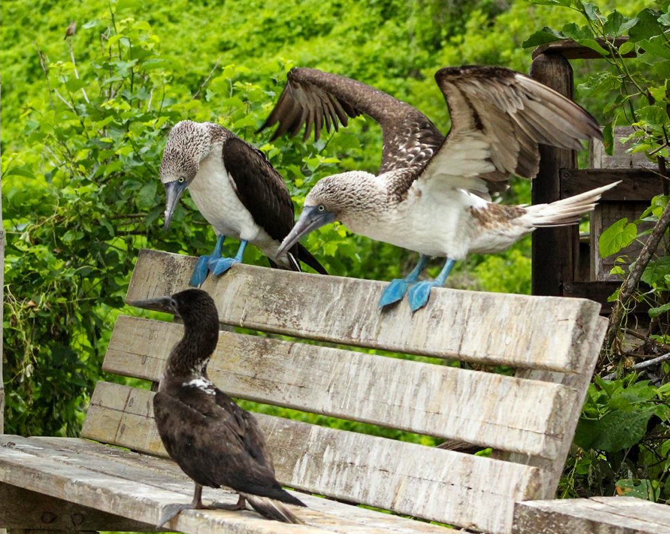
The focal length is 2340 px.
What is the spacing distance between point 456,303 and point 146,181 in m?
3.85

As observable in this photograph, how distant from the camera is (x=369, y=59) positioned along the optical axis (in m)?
24.9

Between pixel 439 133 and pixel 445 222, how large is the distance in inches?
67.4

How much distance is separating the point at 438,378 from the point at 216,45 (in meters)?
18.5

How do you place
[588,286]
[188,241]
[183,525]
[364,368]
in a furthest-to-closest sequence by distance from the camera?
[188,241] → [588,286] → [364,368] → [183,525]

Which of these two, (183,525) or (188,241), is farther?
(188,241)

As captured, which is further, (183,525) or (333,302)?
(333,302)

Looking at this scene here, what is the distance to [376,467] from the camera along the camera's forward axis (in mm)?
6848

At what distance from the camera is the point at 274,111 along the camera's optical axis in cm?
1051

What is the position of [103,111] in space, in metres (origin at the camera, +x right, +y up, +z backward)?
(-1.09, 0.73, -10.96)

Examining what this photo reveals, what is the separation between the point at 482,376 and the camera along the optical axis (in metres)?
6.47

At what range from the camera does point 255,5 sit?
2572 cm

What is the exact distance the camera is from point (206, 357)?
6507 millimetres

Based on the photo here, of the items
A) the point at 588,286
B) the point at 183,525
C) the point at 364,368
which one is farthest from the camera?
the point at 588,286

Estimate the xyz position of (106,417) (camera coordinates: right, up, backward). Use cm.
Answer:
(-85, -56, -873)

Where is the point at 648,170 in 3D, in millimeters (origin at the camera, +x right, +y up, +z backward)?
(1139, 353, -8502)

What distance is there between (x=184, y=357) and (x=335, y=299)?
115cm

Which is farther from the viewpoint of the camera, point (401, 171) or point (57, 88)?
point (57, 88)

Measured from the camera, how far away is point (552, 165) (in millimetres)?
9071

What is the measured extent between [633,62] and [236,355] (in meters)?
12.4

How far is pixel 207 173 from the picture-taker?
923cm

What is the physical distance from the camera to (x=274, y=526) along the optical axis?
18.3 ft

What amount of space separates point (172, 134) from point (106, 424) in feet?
3.79
